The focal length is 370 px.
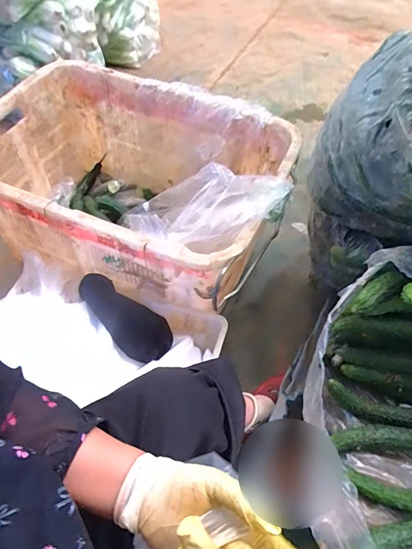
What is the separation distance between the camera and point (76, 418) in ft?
1.085

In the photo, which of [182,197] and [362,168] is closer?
[362,168]

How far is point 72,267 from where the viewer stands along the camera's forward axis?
0.832 meters

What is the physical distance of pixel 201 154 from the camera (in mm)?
983

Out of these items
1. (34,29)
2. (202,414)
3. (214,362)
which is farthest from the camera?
(34,29)

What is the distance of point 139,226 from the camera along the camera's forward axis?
2.265 ft

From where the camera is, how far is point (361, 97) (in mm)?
707

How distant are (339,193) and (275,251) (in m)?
0.507

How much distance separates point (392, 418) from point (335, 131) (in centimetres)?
53.5

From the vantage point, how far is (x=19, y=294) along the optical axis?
78.7cm

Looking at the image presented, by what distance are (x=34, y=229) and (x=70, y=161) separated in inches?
15.68

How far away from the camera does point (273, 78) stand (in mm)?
1851

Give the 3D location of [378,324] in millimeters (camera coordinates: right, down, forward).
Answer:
(300, 93, 664)

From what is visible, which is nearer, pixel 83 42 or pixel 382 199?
pixel 382 199

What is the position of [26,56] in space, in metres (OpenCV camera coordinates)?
(-0.580, -0.686, 1.280)

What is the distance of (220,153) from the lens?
98.2cm

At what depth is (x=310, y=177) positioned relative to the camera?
80.9cm

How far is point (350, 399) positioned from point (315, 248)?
346 millimetres

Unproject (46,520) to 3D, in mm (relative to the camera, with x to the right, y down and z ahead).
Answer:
(-95, 146, 199)

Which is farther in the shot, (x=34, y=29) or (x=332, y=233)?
(x=34, y=29)

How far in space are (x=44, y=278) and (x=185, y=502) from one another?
628mm

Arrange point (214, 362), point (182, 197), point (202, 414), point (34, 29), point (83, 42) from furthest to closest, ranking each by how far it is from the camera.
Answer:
point (83, 42) → point (34, 29) → point (182, 197) → point (214, 362) → point (202, 414)

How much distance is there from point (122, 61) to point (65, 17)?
0.427 metres
